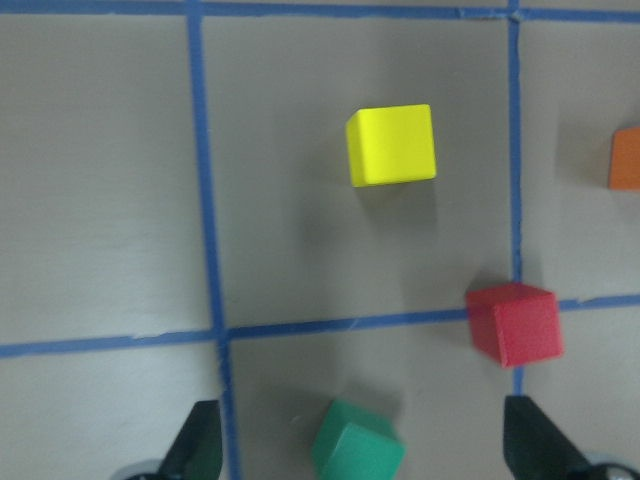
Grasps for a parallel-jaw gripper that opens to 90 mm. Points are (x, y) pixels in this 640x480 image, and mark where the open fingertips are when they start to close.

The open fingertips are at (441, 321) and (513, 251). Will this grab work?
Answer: No

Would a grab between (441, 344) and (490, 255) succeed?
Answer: No

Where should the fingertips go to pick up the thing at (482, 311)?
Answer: [[474, 355], [546, 285]]

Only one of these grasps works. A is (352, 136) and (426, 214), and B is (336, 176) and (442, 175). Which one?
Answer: B

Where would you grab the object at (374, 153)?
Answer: [[339, 154], [435, 144]]

